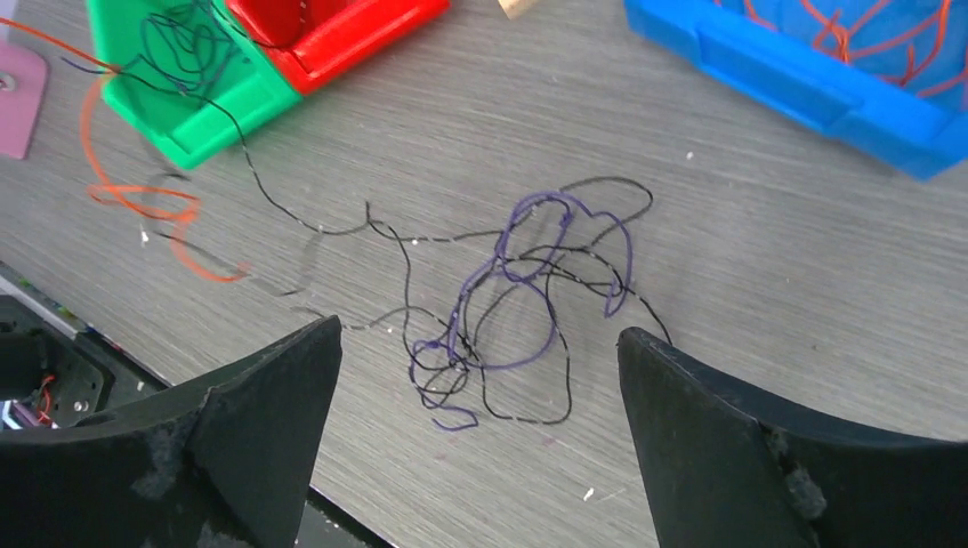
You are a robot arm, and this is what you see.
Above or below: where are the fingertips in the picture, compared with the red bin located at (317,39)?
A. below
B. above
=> A.
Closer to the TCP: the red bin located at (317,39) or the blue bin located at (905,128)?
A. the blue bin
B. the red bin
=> A.
